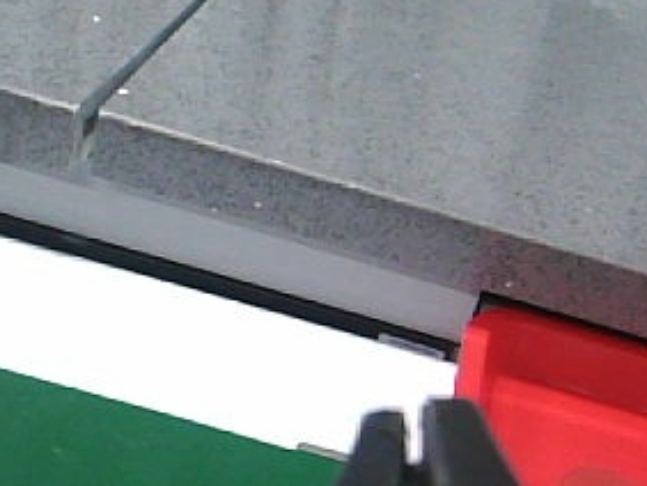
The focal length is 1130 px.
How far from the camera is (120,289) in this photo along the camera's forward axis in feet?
2.044

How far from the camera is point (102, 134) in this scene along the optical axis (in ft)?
1.935

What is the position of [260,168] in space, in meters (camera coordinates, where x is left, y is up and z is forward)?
(0.032, 0.038, 0.579)

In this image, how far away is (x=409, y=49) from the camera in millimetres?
741

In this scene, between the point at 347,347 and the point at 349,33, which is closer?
the point at 347,347

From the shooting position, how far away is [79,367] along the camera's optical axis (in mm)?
567

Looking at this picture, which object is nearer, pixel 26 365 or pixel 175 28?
pixel 26 365

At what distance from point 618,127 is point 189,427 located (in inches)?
15.21

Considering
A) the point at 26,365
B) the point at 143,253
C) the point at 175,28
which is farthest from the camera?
the point at 175,28

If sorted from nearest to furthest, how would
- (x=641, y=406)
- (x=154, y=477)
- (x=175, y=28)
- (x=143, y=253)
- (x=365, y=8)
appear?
(x=154, y=477)
(x=641, y=406)
(x=143, y=253)
(x=175, y=28)
(x=365, y=8)

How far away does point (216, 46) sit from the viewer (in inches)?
26.82

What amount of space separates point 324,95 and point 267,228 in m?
0.092

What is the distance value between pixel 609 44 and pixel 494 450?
784 mm

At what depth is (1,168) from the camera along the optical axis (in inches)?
24.72

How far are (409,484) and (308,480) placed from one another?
34.1 centimetres

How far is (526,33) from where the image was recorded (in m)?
0.817

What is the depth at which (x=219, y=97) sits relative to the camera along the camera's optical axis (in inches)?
24.64

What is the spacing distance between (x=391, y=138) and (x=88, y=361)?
0.652 ft

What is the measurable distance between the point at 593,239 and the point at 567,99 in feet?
0.587

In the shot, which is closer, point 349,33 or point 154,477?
point 154,477

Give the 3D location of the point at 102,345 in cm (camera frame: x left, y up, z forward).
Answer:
(11.1, -5.1, 58.5)

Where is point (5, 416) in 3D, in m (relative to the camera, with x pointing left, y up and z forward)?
(0.115, -0.063, 0.429)

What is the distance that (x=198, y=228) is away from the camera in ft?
2.035
